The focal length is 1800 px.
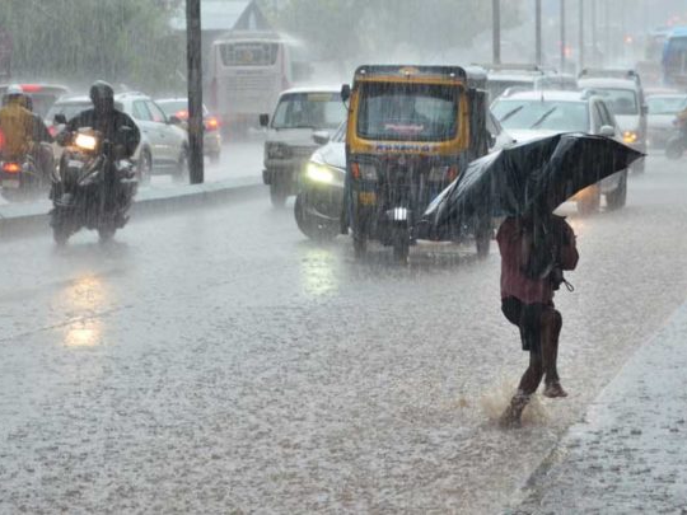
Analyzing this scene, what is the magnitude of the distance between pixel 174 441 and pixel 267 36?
51.2m

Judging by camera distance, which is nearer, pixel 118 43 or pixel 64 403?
pixel 64 403

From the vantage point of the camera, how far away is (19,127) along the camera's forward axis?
2372 cm

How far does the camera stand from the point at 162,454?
792cm

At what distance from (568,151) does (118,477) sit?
95.9 inches

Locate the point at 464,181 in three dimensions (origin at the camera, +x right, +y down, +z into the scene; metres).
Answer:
(0.55, -0.34, 8.12)

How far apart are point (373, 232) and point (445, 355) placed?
6121mm

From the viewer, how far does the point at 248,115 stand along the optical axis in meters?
58.4

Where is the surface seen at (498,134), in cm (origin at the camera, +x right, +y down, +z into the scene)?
(174, -139, 2029)

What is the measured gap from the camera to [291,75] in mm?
60659

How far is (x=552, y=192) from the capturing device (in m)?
8.09

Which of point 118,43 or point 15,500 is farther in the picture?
point 118,43

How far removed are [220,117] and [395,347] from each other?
48048 mm

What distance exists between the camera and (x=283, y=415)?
8891mm

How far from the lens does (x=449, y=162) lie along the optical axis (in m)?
17.0

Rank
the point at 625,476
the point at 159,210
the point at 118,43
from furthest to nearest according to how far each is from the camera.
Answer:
the point at 118,43
the point at 159,210
the point at 625,476

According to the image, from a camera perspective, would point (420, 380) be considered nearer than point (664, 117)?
Yes

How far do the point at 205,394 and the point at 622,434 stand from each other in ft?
8.15

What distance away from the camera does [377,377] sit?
1006cm

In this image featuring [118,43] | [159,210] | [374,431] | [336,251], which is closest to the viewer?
[374,431]

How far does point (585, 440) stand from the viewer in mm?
7764

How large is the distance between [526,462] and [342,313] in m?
5.22

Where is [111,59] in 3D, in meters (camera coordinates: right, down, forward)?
(-6.12, -5.23, 47.48)
